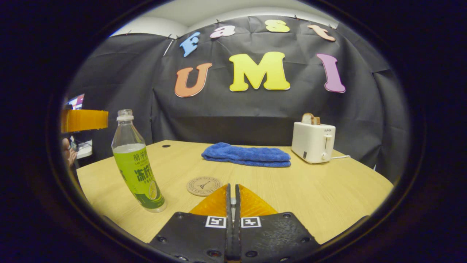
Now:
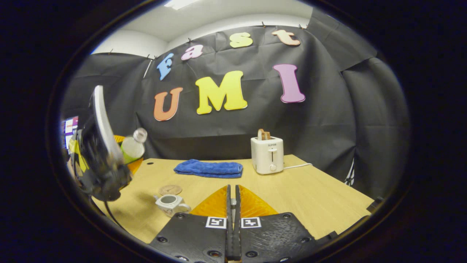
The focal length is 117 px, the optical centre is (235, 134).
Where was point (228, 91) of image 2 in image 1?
[269, 70]
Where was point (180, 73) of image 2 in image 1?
[208, 50]
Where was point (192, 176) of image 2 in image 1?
[228, 164]
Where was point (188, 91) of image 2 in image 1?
[219, 67]
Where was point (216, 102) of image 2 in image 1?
[255, 80]
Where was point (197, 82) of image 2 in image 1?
[231, 58]
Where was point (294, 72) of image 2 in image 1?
[335, 64]
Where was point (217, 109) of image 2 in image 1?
[255, 87]
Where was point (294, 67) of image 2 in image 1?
[334, 59]
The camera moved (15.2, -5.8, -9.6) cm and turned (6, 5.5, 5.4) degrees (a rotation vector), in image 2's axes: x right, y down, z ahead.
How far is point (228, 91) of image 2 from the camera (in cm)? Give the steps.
In image 1: (269, 70)
Lens distortion: too large to triangulate
Estimated depth: about 74.5 cm
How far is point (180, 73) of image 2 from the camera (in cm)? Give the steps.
In image 1: (208, 50)
Lens distortion: too large to triangulate
Estimated depth: about 85.1 cm
